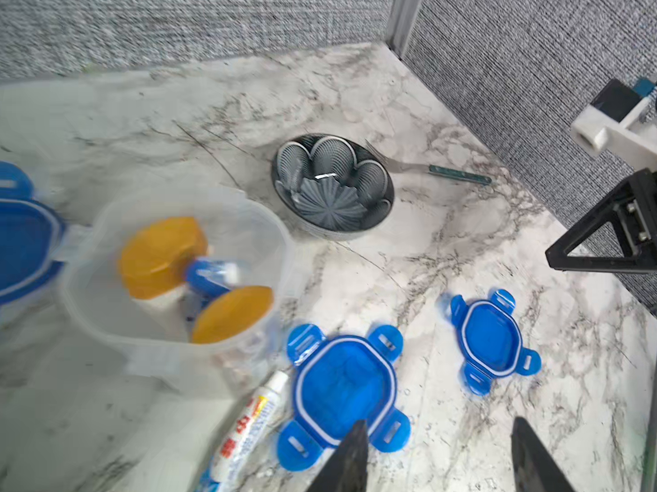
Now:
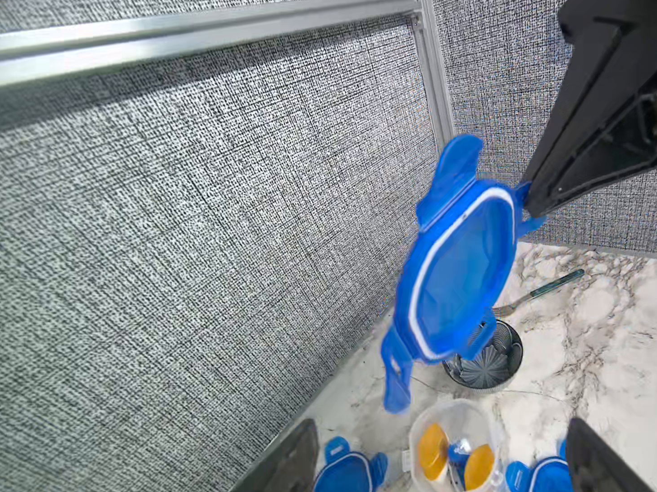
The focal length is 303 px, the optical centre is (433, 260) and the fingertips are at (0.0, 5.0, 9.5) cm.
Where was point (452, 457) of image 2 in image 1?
[193, 279]
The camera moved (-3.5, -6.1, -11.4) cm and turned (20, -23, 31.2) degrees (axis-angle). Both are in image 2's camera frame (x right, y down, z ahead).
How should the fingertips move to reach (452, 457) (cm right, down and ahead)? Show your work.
Same point in image 1: (193, 279)
Lens distortion: small
With the camera's turn undone = (193, 279) rotated by (-20, 23, -31.2) degrees = (393, 463)
Shift in x = 393 - 452 = -59 px
Pixels from centre = 393 - 433 = -40 px
Depth = (focal length * move right - pixels from centre * move ahead) / shift = (303 * (-3.5) - (-40) * (-11.4)) / (-59) = (-1060.5 - 456) / (-59) = -1516.5 / (-59) = 25.7 cm
Right of the camera ≈ 1.6 cm
Down from the camera ≈ 15.6 cm
From the fingertips = (right, down, depth) - fingertips = (1.6, 15.6, 25.7) - (0.0, 5.0, 9.5) = (1.6, 10.6, 16.2) cm
If I closed now, would that point be between the fingertips? no
